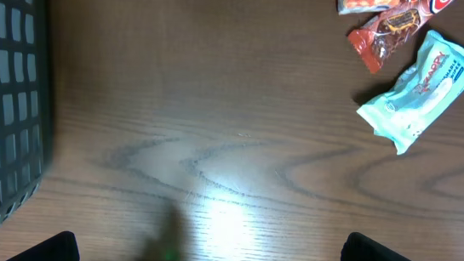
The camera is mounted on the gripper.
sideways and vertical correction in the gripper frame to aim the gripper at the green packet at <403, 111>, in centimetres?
right 21.1, down 2.1
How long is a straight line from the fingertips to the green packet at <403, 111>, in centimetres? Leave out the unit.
30.2
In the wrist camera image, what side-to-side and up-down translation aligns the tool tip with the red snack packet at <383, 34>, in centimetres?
right 18.8, up 5.5
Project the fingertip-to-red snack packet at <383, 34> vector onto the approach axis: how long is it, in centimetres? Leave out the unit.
24.8
